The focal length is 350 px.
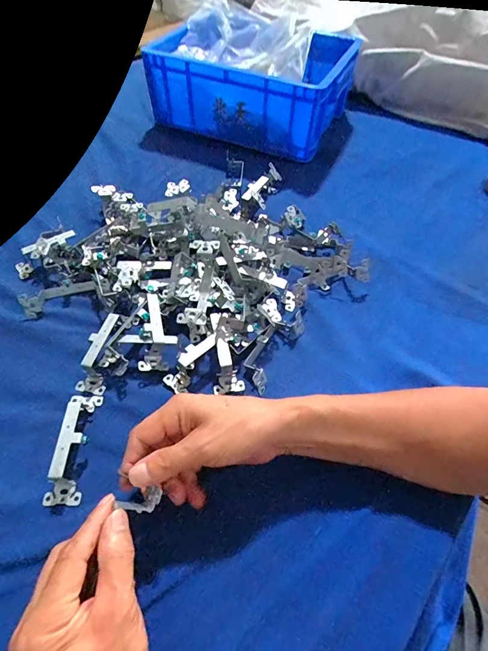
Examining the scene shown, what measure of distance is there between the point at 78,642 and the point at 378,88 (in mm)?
928

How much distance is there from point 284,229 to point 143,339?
26.5 cm

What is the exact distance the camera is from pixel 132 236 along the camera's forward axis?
47.4 cm

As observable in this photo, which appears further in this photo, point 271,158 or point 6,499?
point 271,158

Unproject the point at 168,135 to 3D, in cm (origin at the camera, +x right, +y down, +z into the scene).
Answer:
(-14.1, -35.7, 66.7)

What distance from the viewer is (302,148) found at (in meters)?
0.613

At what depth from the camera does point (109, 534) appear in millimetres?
252

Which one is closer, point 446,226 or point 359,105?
point 446,226

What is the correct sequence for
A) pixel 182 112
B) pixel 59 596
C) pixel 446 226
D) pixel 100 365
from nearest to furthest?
pixel 59 596 < pixel 100 365 < pixel 446 226 < pixel 182 112

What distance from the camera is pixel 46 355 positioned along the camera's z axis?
0.410 metres

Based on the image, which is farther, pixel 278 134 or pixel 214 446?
pixel 278 134

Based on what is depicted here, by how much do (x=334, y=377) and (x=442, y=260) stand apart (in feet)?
0.877

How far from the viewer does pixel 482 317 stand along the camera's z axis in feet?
1.489

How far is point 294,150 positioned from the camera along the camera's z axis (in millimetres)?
619

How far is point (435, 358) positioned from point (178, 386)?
0.304m

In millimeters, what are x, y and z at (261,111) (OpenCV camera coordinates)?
(30, -356, 587)

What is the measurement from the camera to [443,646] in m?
0.322

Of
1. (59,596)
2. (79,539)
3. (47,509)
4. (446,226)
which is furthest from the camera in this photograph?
(446,226)

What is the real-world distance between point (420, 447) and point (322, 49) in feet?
2.240

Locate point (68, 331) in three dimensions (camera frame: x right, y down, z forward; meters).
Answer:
(-0.211, 0.007, 0.425)

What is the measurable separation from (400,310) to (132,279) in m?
0.341

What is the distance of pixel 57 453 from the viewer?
31.9cm

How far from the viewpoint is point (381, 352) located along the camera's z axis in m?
0.431
